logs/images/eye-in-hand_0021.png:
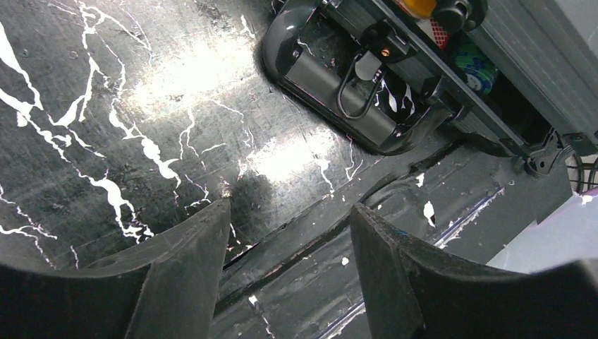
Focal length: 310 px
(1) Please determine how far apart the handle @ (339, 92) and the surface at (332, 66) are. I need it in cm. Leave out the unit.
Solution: 3.7
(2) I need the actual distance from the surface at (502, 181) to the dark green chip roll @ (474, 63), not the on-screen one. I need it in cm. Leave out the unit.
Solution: 14.0
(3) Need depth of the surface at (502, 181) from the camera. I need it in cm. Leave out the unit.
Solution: 29.7
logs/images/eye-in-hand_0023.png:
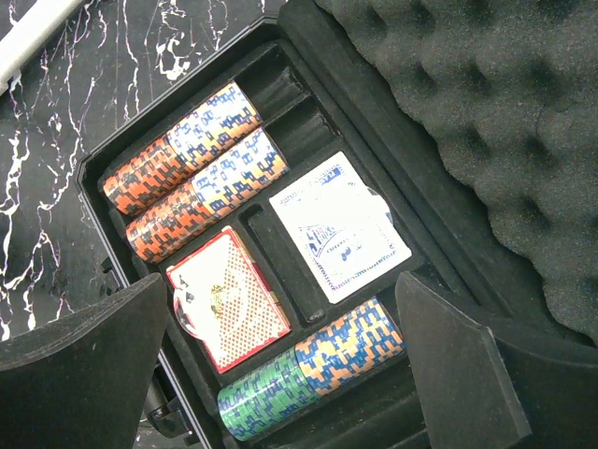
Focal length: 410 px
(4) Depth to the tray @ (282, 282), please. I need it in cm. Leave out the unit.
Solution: 31.1
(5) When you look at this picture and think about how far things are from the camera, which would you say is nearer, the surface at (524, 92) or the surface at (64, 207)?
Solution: surface at (524, 92)
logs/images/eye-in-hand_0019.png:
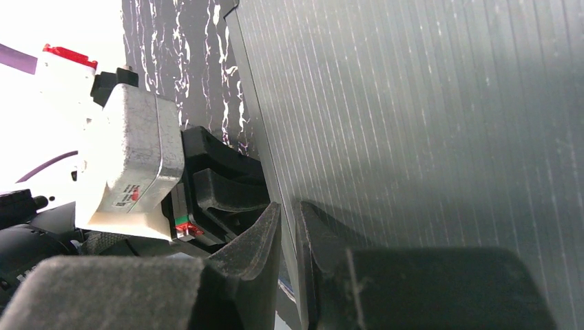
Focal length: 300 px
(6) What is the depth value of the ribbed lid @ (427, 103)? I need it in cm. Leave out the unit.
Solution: 9.4
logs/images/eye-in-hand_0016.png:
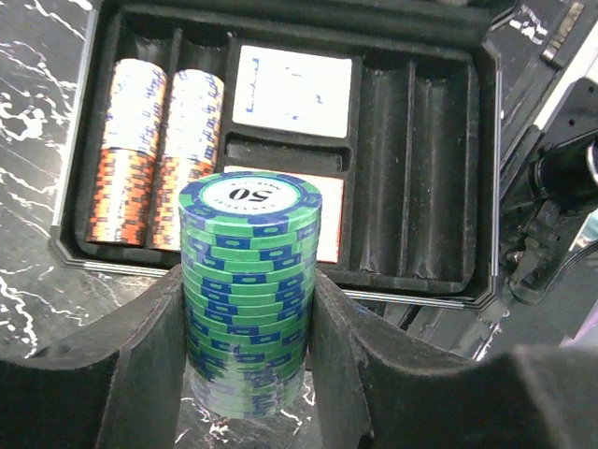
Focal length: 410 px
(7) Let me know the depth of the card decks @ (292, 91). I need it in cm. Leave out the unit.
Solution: 32.5
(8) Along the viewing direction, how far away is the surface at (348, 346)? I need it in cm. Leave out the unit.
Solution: 8.2
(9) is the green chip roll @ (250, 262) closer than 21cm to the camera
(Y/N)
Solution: Y
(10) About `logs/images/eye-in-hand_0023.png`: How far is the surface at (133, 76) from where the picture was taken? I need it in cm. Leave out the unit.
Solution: 38.1
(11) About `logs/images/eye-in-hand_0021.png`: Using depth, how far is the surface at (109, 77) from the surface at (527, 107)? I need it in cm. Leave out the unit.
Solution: 29.3
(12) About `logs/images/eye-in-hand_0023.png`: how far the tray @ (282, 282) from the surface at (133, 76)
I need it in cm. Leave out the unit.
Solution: 24.6
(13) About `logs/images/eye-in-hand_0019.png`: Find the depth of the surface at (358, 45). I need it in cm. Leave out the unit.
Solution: 10.9
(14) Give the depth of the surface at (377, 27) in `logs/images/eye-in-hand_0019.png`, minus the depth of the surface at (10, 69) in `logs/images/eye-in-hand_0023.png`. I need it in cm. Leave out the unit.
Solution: -30.0
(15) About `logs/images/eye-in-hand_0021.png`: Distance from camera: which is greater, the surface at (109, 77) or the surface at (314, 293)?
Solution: surface at (314, 293)
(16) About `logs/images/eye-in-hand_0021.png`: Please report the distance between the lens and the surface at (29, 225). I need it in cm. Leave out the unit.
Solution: 16.9
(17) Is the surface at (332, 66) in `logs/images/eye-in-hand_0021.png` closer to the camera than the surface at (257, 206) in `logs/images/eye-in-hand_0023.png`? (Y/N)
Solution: Y
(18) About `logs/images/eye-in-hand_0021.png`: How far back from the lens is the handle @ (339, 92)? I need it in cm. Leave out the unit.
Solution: 20.1
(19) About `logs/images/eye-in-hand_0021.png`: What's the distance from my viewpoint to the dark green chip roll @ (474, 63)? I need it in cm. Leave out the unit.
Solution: 21.7
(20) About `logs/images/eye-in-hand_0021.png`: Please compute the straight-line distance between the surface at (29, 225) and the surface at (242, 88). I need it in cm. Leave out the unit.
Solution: 14.7
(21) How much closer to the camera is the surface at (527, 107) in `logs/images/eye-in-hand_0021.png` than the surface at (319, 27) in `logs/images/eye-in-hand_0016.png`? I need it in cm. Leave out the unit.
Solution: 8.9
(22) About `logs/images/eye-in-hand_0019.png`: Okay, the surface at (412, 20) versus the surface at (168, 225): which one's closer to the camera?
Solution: surface at (412, 20)
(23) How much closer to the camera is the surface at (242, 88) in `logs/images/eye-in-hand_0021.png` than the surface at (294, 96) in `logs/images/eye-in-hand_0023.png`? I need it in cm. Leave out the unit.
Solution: 12.0
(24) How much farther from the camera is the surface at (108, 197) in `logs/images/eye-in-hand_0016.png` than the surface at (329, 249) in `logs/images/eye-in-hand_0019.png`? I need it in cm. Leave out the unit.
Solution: 18.1
